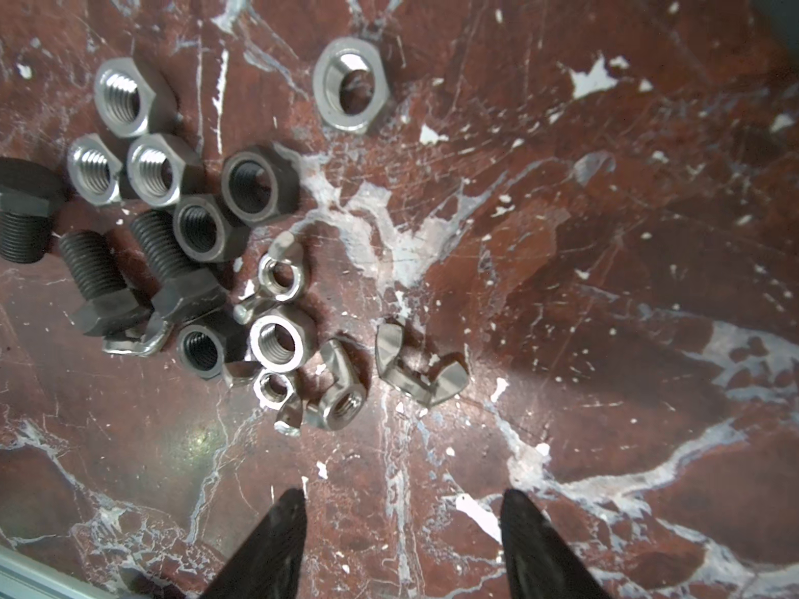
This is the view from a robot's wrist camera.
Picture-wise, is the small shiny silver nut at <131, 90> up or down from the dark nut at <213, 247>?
Up.
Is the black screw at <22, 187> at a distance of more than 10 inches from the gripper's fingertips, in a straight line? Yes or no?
No.
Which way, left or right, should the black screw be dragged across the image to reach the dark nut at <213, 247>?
Right.
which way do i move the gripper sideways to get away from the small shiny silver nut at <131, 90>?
Right.
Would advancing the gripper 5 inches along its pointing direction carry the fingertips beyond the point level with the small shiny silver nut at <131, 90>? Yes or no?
Yes.
